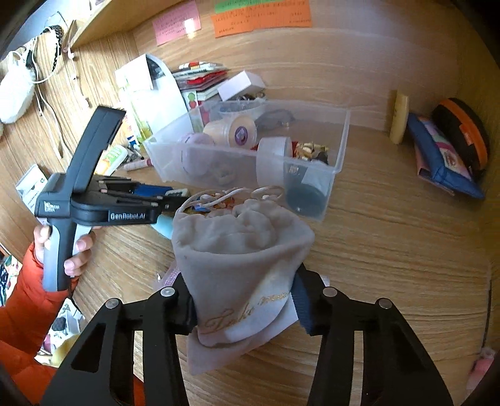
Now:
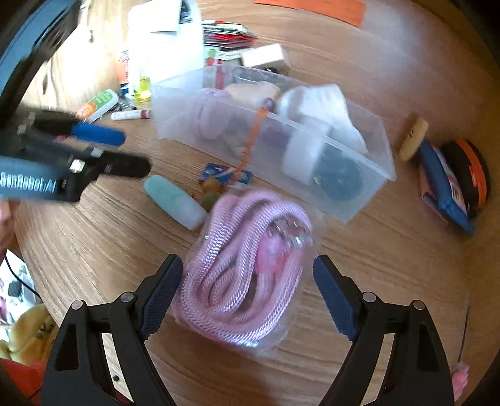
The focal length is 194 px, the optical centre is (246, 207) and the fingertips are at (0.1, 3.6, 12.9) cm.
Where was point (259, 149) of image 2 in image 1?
[239, 174]
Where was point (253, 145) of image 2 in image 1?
[234, 173]
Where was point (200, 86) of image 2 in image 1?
[187, 130]
